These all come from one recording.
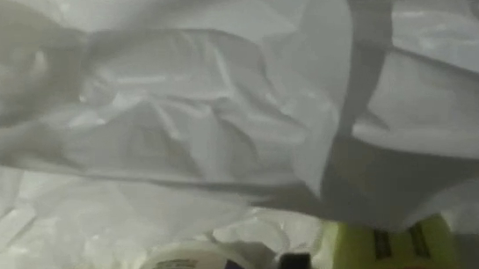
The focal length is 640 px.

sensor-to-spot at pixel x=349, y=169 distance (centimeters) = 14.9
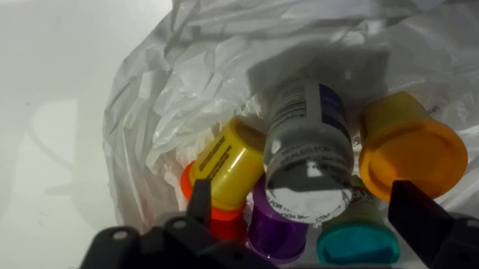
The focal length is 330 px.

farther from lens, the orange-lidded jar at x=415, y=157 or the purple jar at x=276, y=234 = purple jar
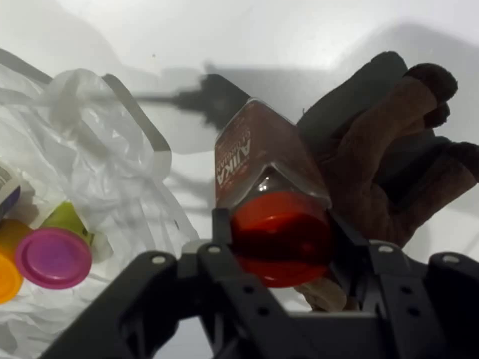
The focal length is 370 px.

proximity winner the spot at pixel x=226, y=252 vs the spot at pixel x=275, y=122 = spot at pixel x=226, y=252
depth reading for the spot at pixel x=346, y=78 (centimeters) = 27.1
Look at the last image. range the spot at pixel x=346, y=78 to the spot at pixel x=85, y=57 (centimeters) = 18.4
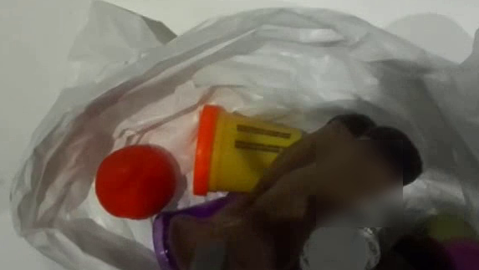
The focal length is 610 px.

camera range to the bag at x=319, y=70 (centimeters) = 33.3
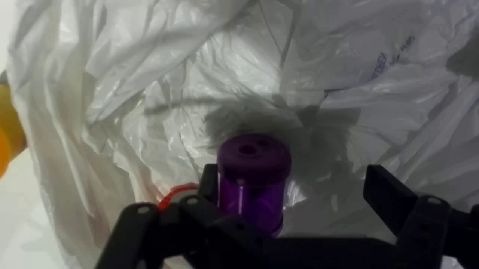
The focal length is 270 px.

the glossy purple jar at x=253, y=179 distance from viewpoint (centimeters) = 15.2
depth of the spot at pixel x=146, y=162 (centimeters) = 18.5
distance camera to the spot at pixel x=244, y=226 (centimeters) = 9.2
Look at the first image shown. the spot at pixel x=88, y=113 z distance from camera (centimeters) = 14.7
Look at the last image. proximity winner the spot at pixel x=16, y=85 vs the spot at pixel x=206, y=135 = spot at pixel x=16, y=85
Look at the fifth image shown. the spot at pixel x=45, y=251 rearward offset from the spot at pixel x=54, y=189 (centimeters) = 10.2
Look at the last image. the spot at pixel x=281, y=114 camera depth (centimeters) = 17.5
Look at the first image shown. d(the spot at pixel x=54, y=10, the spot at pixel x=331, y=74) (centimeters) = 6.0
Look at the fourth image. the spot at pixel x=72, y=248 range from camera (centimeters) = 34.0
